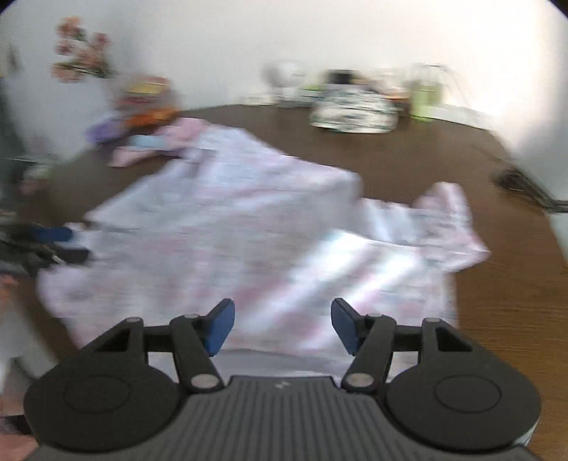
### Between pixel (289, 75) and pixel (244, 333), which is at greater depth?
Pixel (289, 75).

### For pixel (157, 152) and pixel (208, 292), whose distance to the camera is larger?
Pixel (157, 152).

### Which of these two is further from the camera: pixel (119, 138), pixel (377, 325)?
Pixel (119, 138).

### Less than 0.2 m between the lens and pixel (279, 220)? Return a boolean.
False

